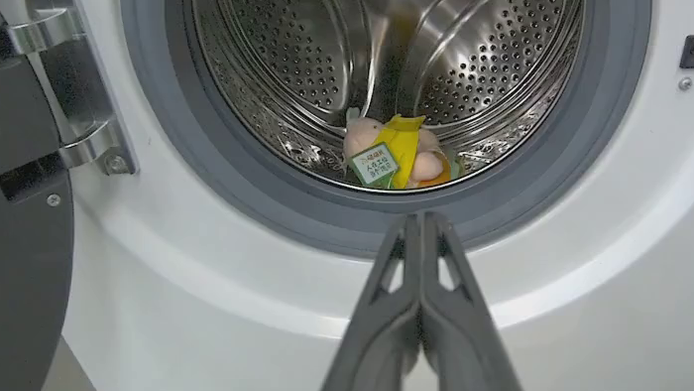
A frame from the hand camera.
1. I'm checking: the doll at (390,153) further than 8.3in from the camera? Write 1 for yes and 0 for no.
1
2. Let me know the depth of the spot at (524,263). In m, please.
0.391m
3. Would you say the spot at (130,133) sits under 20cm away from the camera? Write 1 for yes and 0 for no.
0
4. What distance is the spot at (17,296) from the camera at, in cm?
32.9cm
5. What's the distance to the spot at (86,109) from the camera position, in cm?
36.0cm
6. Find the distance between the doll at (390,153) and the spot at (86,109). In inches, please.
10.6in
